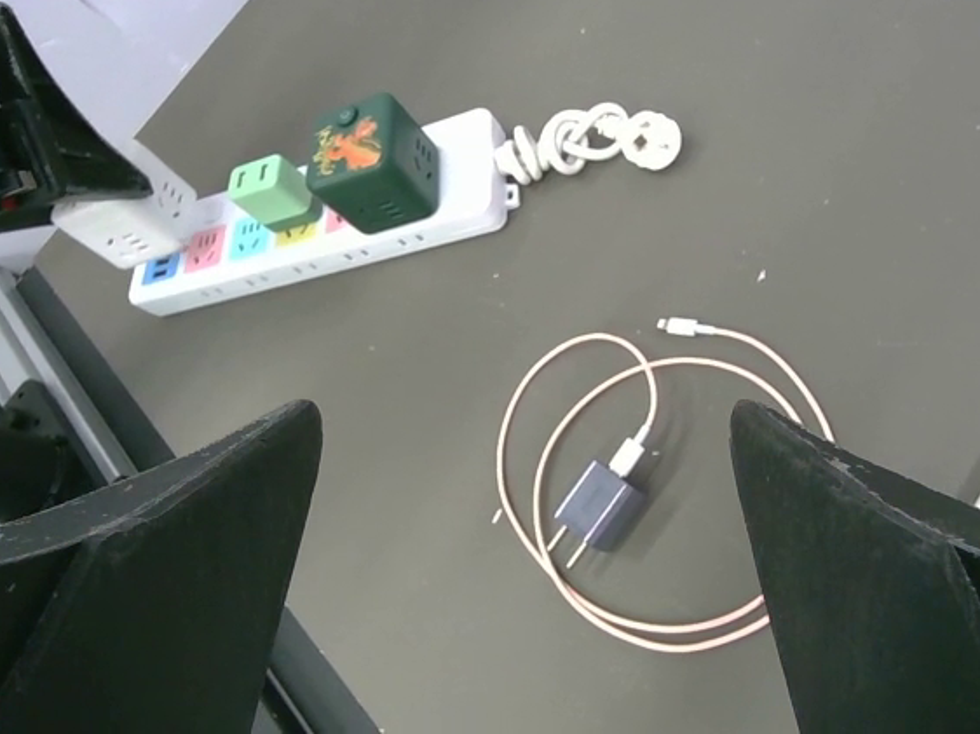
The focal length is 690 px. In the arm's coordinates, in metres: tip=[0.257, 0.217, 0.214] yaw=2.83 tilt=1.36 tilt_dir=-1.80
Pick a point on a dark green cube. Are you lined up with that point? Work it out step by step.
Dark green cube: at (374, 166)
Spot straight below the gripper: (691, 548)
Error right in the image ≈ -0.135 m
Error up in the image ≈ 0.195 m
Image right, in the arm's axes = (cos(yaw), sin(yaw)) = (cos(2.83), sin(2.83)) = (-0.952, 0.307)
Image up, in the arm's axes = (-sin(yaw), cos(yaw)) = (-0.307, -0.952)
Move = error right * image right + error up * image up = -0.135 * (-0.952, 0.307) + 0.195 * (-0.307, -0.952) = (0.069, -0.227) m
Target = tip + move = (0.257, 0.217) + (0.069, -0.227) = (0.326, -0.010) m
Distance to move = sqrt(0.069^2 + (-0.227)^2) = 0.237 m
Lined up (within 0.02 m)? 0.237 >= 0.02, so no
